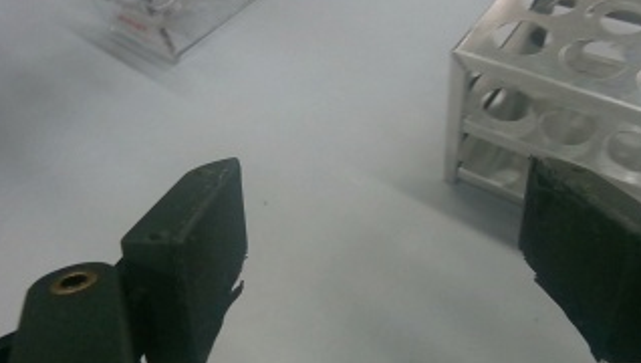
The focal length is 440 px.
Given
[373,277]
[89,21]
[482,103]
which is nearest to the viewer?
[482,103]

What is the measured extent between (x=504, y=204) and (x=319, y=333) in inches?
3.82

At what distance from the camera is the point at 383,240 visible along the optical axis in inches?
7.40

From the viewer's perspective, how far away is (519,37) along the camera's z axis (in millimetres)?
142

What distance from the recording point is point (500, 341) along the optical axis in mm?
154

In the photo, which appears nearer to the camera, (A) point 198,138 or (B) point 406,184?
(B) point 406,184

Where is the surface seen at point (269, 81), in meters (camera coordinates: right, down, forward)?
(-0.030, -0.059, 0.265)

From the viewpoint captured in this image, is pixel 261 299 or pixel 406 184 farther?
pixel 406 184

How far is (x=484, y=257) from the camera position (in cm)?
17.5

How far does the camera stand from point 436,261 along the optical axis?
7.01 inches

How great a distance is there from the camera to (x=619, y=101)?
118 mm

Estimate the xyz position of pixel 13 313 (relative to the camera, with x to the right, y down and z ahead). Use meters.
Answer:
(-0.133, 0.058, 0.198)

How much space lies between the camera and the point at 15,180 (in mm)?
250

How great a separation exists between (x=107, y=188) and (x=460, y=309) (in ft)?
0.602

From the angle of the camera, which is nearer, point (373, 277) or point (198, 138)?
point (373, 277)

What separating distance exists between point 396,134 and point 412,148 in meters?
0.013

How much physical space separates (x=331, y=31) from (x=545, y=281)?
231 mm

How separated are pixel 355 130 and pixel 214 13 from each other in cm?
14.3

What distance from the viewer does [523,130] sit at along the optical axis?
0.149 meters

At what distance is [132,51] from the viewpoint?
1.009 feet

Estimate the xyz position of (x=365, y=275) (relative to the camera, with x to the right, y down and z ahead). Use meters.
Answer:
(0.019, 0.039, 0.180)

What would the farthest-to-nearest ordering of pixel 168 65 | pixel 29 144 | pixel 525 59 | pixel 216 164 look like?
pixel 168 65 > pixel 29 144 > pixel 525 59 > pixel 216 164

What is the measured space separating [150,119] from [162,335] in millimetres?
210
